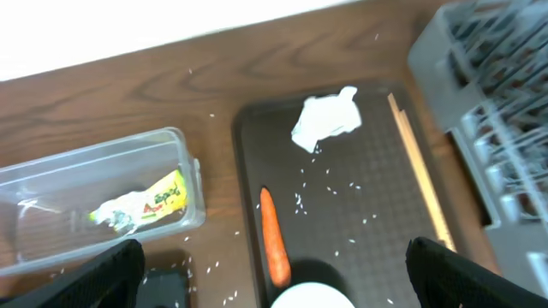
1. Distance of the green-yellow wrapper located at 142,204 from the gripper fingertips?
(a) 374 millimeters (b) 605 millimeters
(a) 374 millimeters
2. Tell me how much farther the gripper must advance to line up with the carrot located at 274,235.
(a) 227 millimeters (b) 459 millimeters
(a) 227 millimeters
